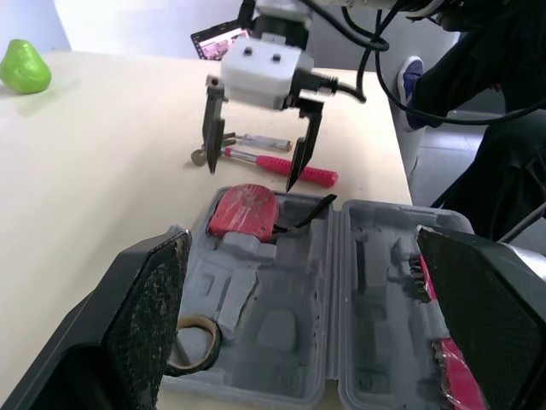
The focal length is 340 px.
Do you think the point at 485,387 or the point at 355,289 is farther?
the point at 355,289

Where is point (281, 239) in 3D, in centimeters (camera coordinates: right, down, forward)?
(0.4, 2.7, 28.8)

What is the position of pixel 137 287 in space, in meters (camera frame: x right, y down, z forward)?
(-0.027, 0.015, 0.065)

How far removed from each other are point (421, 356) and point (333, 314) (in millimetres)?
60

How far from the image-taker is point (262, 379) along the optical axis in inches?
7.71

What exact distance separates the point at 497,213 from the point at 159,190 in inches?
24.83

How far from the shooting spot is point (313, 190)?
14.13 inches

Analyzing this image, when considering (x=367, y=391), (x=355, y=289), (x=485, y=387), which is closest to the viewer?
(x=485, y=387)

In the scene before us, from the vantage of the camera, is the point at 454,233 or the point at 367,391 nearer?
the point at 454,233

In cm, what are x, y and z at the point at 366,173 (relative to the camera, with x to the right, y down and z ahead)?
(10.2, -3.8, 38.2)

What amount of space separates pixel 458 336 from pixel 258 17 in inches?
9.68

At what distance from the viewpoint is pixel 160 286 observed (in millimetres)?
77

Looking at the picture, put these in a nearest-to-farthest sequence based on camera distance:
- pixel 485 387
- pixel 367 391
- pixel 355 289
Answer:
pixel 485 387 < pixel 367 391 < pixel 355 289

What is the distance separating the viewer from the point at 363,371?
7.93 inches

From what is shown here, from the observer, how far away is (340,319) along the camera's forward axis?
8.72 inches

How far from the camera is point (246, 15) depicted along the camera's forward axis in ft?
0.84

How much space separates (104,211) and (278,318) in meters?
0.21

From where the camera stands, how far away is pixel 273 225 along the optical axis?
29.8 cm

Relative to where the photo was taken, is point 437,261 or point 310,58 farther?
point 310,58

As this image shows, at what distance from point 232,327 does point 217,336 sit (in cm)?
1.2

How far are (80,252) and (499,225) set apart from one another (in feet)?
2.35

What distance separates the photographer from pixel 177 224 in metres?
0.31

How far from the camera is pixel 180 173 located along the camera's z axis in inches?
14.81
